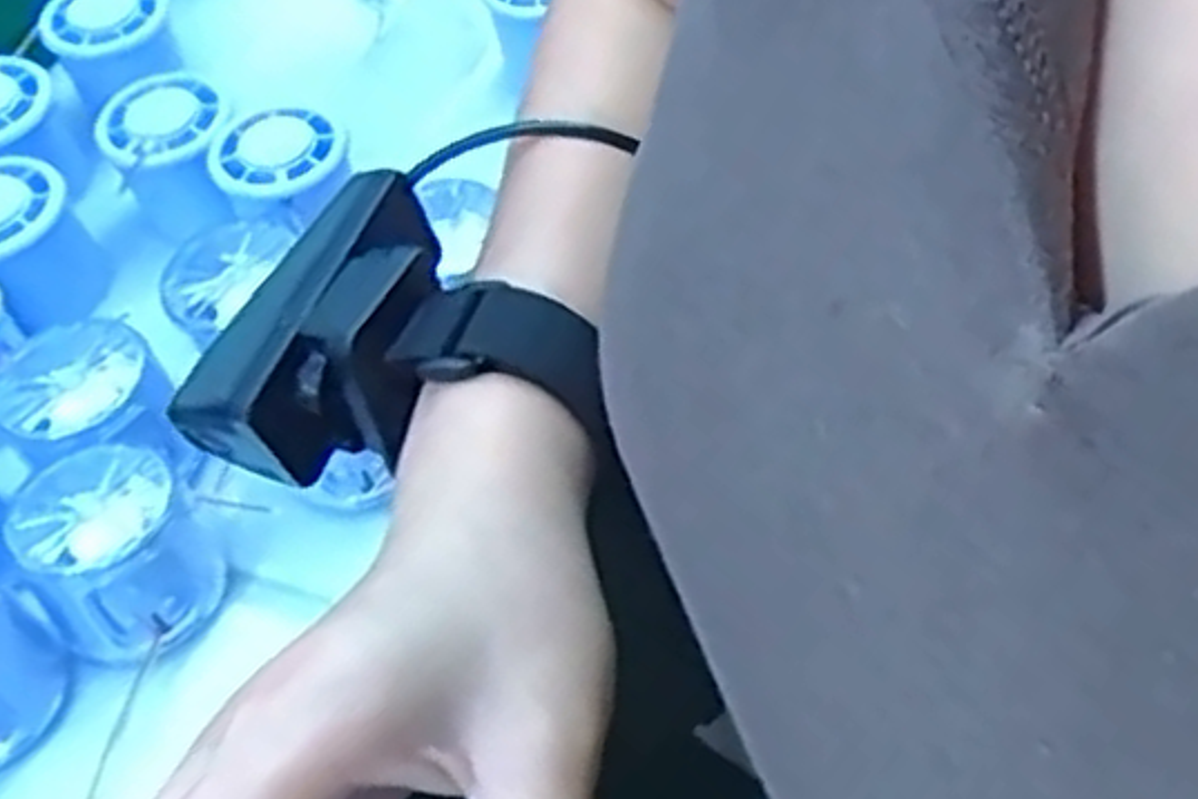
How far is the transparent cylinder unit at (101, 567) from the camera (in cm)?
46.6
